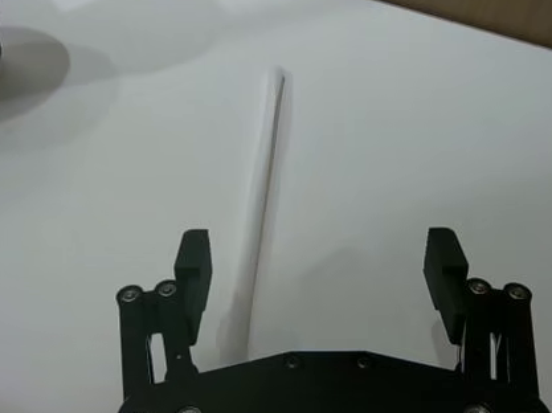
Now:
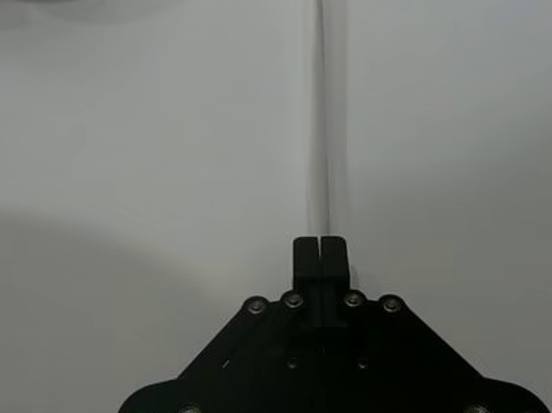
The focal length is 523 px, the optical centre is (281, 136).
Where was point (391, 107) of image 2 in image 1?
[297, 238]
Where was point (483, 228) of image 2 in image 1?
hidden
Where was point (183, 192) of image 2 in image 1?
[80, 341]
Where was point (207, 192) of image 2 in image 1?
[106, 340]
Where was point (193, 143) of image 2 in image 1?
[95, 284]
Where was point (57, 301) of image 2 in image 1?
out of view
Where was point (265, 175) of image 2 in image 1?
hidden
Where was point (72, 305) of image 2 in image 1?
out of view
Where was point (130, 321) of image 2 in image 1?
out of view
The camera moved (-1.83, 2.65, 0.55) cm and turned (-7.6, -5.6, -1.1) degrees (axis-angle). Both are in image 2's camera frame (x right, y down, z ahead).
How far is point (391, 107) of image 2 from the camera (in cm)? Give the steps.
Same point in image 1: (297, 238)
Lens distortion: small
Without the rotation = (297, 238) rotated by (7.6, 5.6, 1.1) degrees = (347, 169)
Disparity in y = 169 - 107 = 62 px
Pixels from centre = 169 - 136 = 33 px
Depth = (focal length · move down - pixels from centre · move ahead) / disparity = (523 · 2.65 - 33 · 0.55) / 62 = (1385.95 - 18.15) / 62 = 1367.8 / 62 = 22.1 cm
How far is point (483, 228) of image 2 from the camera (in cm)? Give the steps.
Same point in image 1: hidden, so can't triangulate
Depth by eye ≈ 19.0 cm
